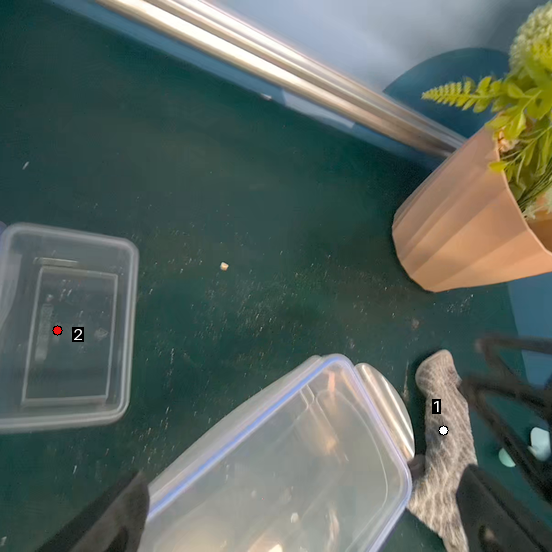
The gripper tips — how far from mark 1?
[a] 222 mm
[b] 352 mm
[b]

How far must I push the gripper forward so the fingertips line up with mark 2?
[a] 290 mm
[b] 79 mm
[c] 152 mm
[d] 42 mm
[c]

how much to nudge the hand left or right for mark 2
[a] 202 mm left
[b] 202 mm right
[a]

